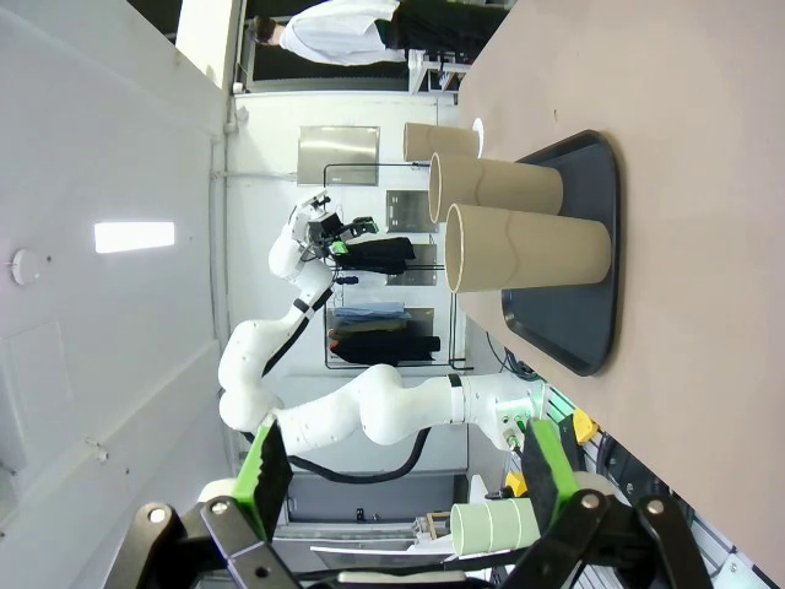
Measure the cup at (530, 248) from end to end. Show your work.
Real span ≈ 17.3 cm
Endpoints: (445, 248), (611, 248)
Span in the image = 611 - 445 = 166 px
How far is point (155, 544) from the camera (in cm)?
8.0
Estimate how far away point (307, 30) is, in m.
1.995
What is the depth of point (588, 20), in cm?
39.1
